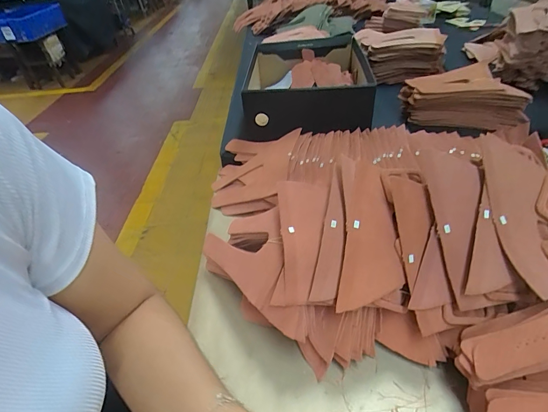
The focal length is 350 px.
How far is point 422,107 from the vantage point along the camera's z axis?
695mm

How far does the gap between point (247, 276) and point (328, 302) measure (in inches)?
4.46

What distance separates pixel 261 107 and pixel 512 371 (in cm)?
53.2

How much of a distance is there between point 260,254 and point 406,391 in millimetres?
214

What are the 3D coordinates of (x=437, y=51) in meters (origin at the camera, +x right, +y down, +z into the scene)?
(0.398, -0.375, 0.860)

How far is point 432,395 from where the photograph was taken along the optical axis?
365mm

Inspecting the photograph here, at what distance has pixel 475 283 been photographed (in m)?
0.336

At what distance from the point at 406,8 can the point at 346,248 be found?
1.077 m

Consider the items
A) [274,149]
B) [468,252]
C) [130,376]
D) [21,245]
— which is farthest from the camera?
[274,149]

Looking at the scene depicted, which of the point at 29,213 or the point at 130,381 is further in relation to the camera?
the point at 130,381

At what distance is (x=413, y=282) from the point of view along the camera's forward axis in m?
0.361

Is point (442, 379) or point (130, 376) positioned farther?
point (442, 379)

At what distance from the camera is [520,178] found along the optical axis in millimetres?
351

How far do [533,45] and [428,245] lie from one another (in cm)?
66.9

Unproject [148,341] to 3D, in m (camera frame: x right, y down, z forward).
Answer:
(-0.107, 0.115, 0.301)

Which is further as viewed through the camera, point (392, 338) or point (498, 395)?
point (392, 338)

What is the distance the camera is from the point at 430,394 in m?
0.365

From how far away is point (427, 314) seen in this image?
0.359 meters

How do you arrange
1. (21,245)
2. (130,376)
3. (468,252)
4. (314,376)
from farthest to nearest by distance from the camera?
1. (314,376)
2. (468,252)
3. (130,376)
4. (21,245)

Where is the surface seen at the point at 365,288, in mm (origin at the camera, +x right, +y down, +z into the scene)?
(91, 82, 352)

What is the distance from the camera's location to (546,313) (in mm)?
308

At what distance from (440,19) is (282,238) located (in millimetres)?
1369

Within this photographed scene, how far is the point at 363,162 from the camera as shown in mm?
399
